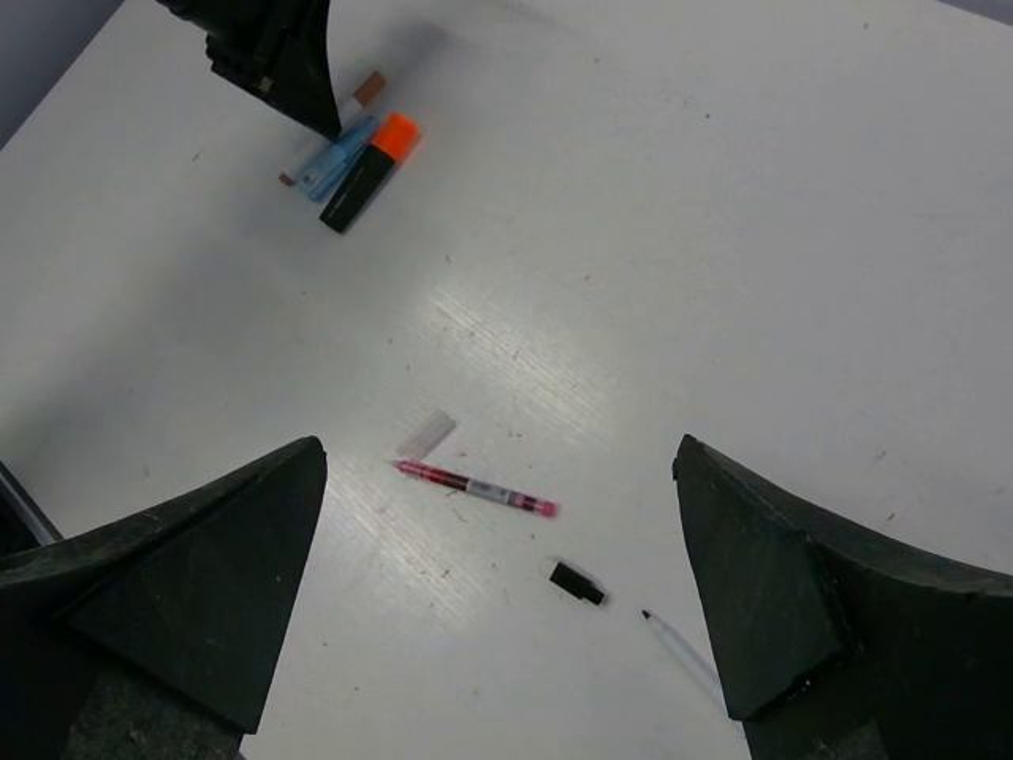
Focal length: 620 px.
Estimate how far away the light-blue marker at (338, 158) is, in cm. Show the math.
True size ≈ 8.5 cm
Edges: (304, 193), (377, 121)
Apparent size = sqrt((377 - 304)^2 + (193 - 121)^2) = 103 px
Depth = focal length * true size / apparent size = 620 * 8.5 / 103 = 51.2 cm
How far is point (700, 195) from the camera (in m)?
0.434
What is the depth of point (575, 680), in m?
0.375
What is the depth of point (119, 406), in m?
0.511
